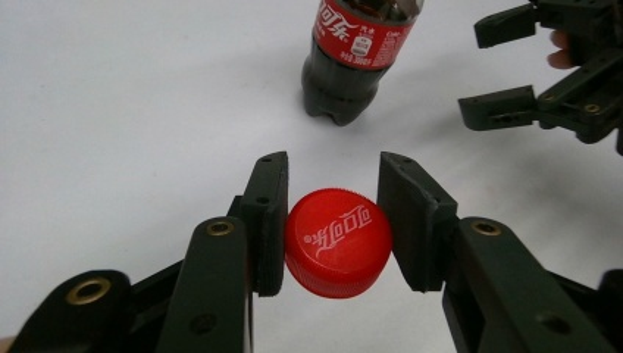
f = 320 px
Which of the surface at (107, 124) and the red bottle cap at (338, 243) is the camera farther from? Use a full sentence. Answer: Between the surface at (107, 124) and the red bottle cap at (338, 243), the one lying at greater depth is the surface at (107, 124).
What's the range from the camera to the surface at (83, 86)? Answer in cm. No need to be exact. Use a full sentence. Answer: The surface at (83, 86) has a depth from the camera of 23 cm.
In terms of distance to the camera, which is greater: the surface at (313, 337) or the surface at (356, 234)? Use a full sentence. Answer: Of the surface at (313, 337) and the surface at (356, 234), the one with the larger depth is the surface at (313, 337).
